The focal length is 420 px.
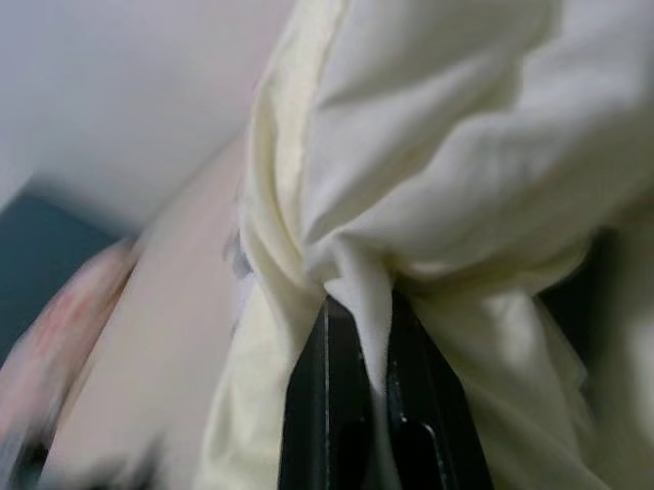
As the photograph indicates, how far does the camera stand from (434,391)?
0.068 metres

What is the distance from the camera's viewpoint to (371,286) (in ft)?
0.244

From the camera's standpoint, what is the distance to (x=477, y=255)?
0.082 m

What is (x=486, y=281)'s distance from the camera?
8.8 centimetres

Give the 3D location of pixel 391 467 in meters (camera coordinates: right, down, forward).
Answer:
(0.010, 0.036, 0.065)

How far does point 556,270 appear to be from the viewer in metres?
0.090

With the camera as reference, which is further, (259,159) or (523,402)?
(259,159)

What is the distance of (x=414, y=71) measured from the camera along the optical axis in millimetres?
71

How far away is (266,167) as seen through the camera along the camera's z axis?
0.354 ft

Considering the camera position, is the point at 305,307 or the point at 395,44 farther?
the point at 305,307

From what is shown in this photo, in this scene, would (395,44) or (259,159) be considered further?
(259,159)

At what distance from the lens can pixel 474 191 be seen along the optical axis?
0.071 m

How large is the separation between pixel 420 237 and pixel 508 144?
0.071ft

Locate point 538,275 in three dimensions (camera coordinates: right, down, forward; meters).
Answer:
(0.045, 0.007, 0.089)

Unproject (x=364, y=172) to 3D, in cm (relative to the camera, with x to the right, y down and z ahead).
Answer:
(0.6, -1.3, 7.5)

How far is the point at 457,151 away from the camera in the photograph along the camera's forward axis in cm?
7.0

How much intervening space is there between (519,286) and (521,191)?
24mm

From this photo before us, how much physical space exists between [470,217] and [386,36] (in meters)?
0.035

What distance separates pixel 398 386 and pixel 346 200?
34 mm

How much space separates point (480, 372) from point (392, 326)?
0.077ft
